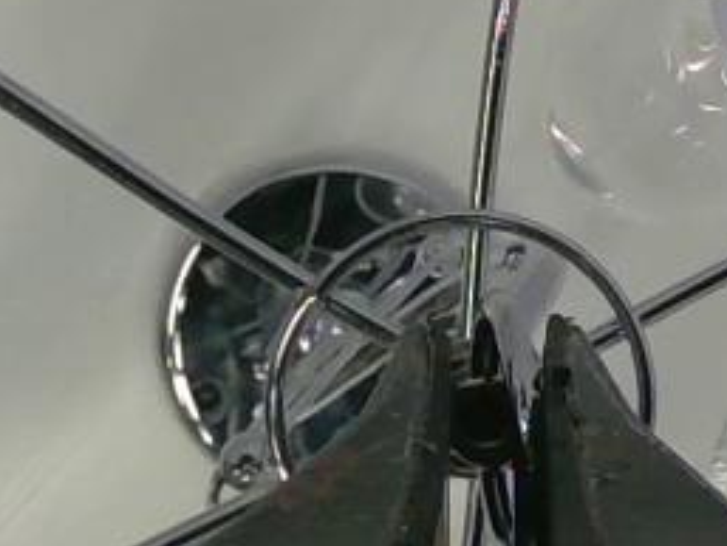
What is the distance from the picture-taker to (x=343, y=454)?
0.10 m

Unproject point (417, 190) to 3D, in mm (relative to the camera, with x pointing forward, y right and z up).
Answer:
(476, 24, 35)

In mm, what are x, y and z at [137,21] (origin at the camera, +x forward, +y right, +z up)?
(476, -93, 106)

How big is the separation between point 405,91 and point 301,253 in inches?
3.26

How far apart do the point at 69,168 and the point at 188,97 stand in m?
0.06

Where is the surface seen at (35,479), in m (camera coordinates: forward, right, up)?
(0.478, -0.130, -0.082)

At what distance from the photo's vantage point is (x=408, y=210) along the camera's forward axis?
0.47 m

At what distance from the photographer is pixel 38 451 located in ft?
1.57

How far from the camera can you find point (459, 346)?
0.454ft

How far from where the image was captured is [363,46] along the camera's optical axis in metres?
0.48

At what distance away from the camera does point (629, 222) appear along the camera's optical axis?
0.48m

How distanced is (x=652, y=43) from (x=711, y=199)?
0.08 meters

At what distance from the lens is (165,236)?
0.48m

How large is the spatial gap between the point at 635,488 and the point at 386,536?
0.02m

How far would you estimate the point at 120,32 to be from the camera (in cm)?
47.6

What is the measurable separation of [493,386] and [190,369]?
0.35m

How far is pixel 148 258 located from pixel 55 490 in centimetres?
10.0

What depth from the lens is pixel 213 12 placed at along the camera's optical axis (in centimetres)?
47.7
